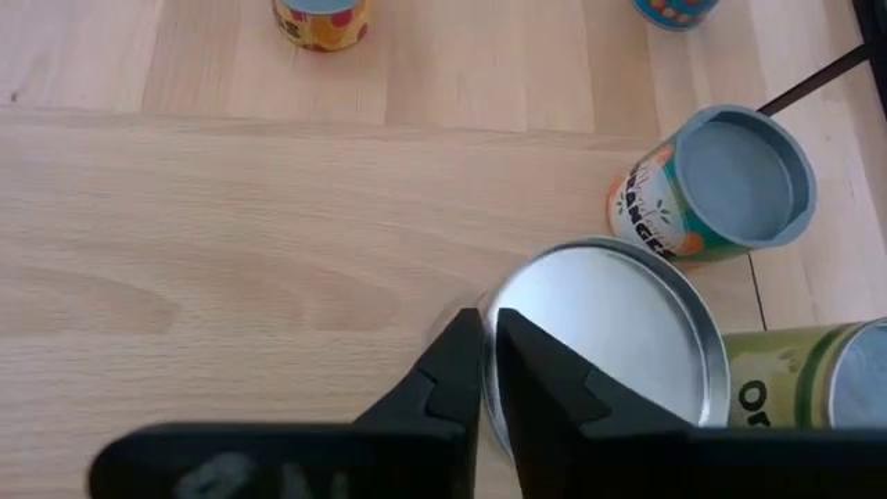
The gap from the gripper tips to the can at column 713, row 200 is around 0.13 meters.
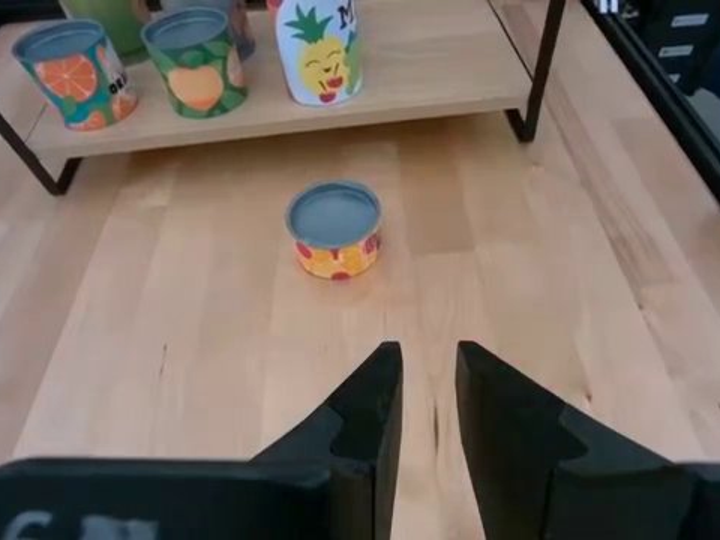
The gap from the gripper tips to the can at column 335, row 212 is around 0.25 meters.
